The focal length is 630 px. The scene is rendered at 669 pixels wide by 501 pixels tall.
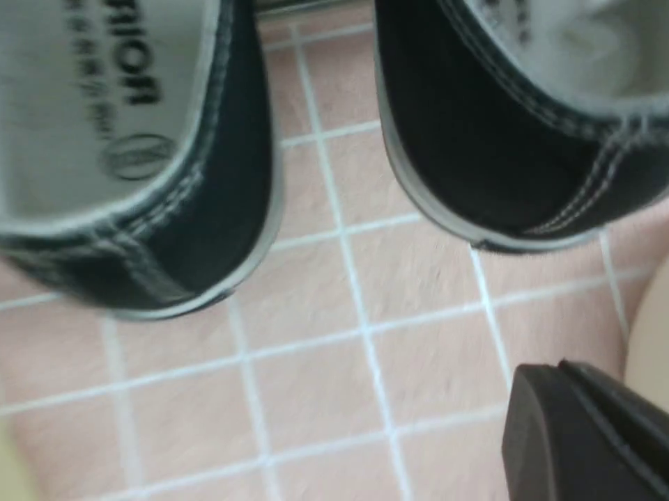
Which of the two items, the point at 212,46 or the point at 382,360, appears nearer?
the point at 212,46

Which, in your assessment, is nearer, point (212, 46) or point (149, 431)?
point (212, 46)

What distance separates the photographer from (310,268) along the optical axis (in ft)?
0.809

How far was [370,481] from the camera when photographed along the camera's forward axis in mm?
238

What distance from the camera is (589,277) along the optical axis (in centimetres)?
24.8

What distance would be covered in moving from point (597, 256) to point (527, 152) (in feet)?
0.501

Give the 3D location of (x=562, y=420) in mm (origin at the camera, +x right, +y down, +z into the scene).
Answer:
(35, 26, 97)

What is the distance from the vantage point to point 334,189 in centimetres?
25.0

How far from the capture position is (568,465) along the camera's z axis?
88 mm

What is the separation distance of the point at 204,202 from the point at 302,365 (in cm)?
14.8

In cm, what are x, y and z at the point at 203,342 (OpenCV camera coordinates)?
(-5.1, 3.6, 24.3)

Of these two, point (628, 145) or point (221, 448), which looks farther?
point (221, 448)

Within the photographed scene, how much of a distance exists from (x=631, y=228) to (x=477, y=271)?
0.062m

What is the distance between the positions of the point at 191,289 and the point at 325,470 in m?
0.142

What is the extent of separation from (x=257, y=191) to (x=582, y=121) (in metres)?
0.063

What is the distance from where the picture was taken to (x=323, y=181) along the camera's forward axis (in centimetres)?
25.1

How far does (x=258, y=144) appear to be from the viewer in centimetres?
12.9

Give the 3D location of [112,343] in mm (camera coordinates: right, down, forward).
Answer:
(-86, 36, 241)

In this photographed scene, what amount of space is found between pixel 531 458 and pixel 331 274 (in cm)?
15.1

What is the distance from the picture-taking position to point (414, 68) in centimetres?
12.7

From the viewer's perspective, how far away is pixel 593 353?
24.4 centimetres
